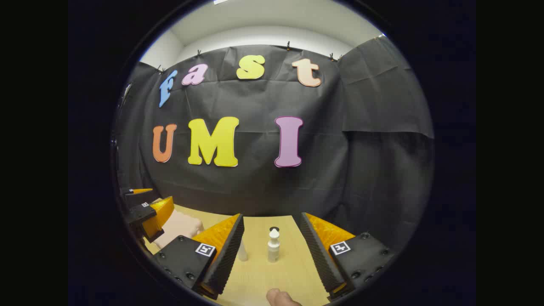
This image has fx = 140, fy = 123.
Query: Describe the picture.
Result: A fisheye view shows an open black and orange gripper over a wooden table with a small white bottle, in front of a black cloth backdrop with colourful letters on it.
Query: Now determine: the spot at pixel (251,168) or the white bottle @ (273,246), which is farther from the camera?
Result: The spot at pixel (251,168)
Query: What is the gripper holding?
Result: The gripper is open and doesn't appear to be holding anything.
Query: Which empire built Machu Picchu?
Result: The Inca Empire
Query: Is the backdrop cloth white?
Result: No, it's black.
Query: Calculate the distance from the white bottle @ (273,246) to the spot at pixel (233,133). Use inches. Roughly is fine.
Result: 26 in
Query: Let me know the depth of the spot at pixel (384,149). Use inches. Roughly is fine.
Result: 23 in
